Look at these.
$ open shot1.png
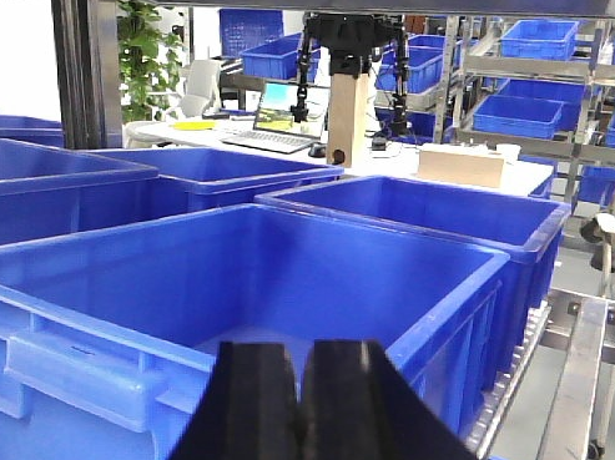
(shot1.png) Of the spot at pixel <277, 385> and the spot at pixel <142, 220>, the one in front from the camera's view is the spot at pixel <277, 385>.
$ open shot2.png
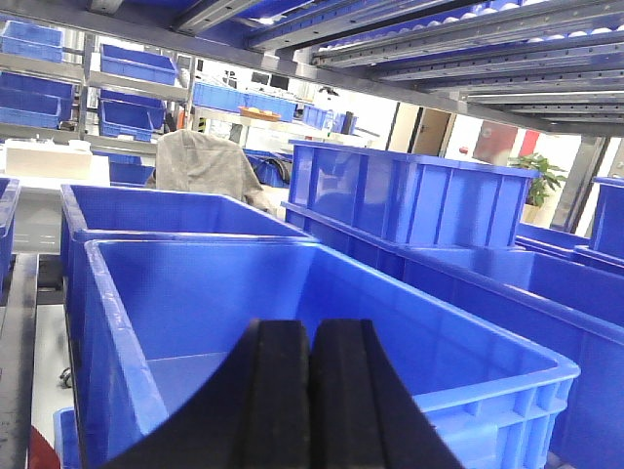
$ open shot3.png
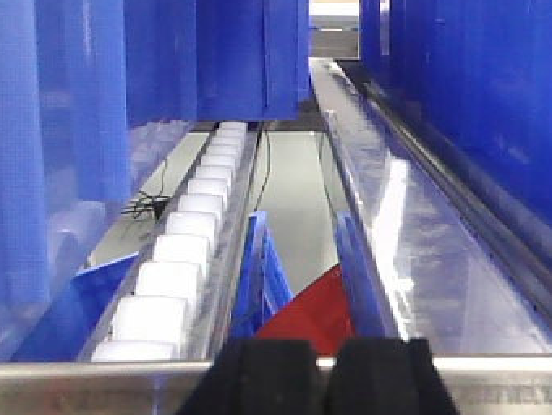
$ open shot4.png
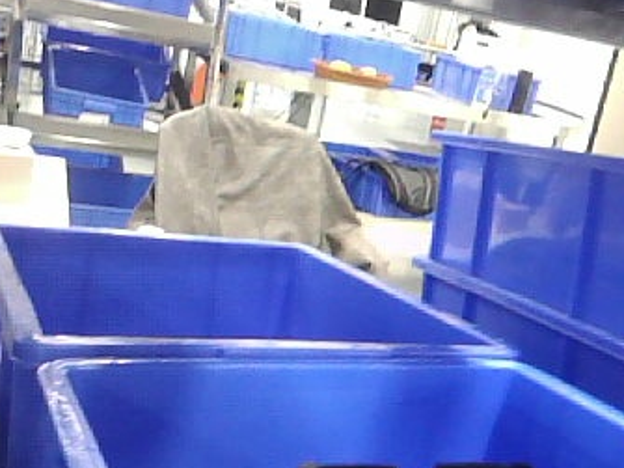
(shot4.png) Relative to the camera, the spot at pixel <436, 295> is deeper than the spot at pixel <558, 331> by 242 millimeters.
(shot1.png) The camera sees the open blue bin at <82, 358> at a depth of 345 millimeters.
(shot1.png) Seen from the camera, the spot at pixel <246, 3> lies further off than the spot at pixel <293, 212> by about 273 millimeters.
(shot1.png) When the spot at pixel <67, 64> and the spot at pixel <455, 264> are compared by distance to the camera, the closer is the spot at pixel <455, 264>.
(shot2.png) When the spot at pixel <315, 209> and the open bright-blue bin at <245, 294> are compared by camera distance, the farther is the spot at pixel <315, 209>.
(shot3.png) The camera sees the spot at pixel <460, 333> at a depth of 238 millimeters.
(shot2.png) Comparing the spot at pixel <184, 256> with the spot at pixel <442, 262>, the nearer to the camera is the spot at pixel <184, 256>.
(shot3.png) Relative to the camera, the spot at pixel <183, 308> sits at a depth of 285 millimeters.
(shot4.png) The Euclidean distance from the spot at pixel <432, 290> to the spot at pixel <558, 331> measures 266 millimeters.
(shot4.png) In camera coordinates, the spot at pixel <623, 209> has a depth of 839 millimeters.
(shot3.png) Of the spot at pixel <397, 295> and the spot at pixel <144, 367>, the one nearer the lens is the spot at pixel <144, 367>.
